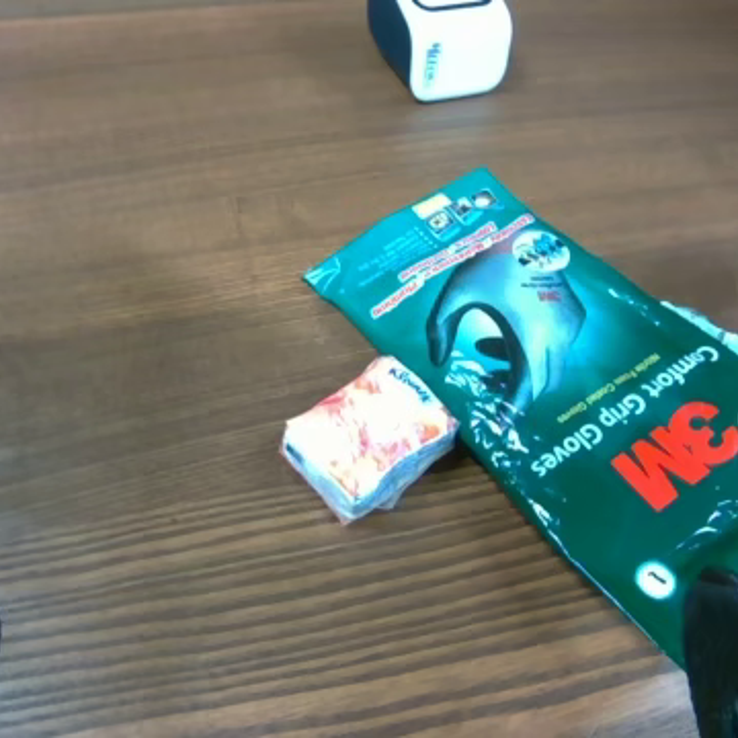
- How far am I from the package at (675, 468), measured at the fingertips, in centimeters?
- roughly 27.8 cm
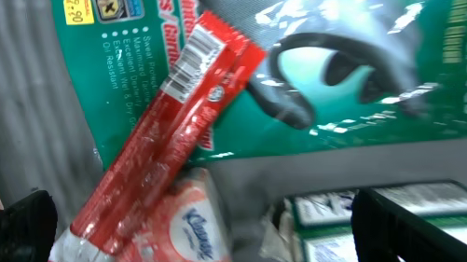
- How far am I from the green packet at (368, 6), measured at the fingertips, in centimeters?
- roughly 10.5 cm
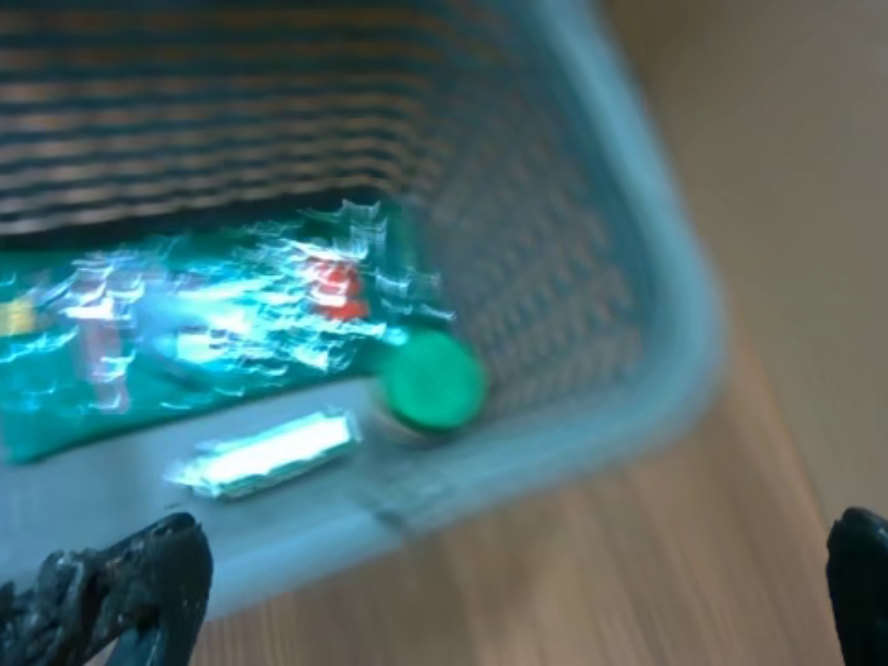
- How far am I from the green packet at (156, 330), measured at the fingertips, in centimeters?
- roughly 40.7 cm
